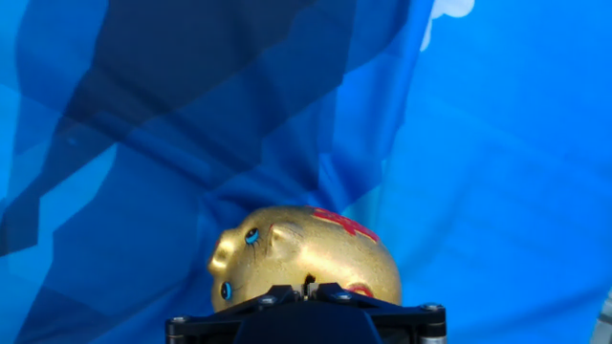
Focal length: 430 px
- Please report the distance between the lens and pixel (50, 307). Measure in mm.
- 378 mm
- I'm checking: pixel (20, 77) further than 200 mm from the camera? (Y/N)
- Y
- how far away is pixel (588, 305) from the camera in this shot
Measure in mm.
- 479 mm
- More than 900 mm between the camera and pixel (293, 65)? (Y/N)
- N
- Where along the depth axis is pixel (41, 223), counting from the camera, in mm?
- 379 mm
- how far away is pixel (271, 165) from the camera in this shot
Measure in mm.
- 412 mm
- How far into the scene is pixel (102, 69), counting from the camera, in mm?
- 390 mm
